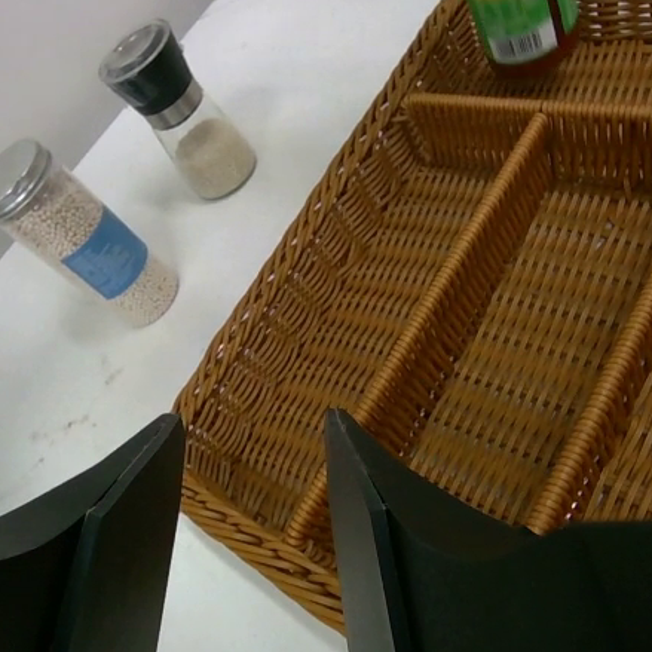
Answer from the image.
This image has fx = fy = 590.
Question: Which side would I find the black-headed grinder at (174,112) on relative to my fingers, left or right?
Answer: left

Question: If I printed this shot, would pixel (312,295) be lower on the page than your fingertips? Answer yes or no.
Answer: no

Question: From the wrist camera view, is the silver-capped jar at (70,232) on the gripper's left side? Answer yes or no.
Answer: yes

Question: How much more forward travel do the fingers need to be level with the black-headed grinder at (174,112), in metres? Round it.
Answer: 0.33

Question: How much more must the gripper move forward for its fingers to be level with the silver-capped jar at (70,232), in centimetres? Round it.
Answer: 23

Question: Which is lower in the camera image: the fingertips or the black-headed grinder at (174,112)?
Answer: the fingertips

